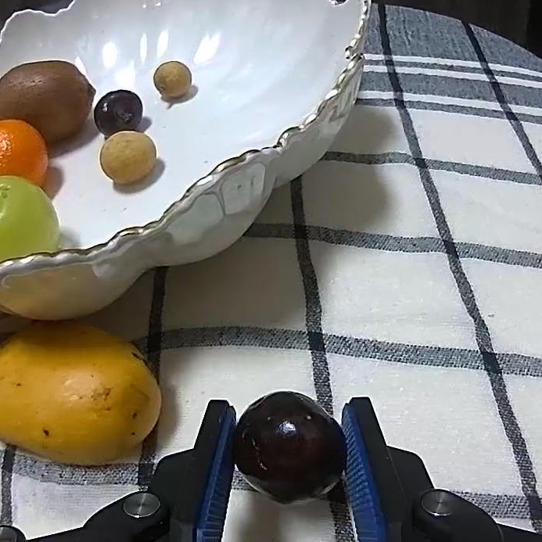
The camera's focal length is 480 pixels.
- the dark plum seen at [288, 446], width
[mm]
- around 28 millimeters
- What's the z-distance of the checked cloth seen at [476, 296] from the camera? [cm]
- around 17.2 centimeters
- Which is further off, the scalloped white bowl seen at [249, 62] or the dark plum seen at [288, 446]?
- the scalloped white bowl
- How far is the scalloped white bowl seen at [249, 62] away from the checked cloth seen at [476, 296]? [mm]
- around 188 millimeters
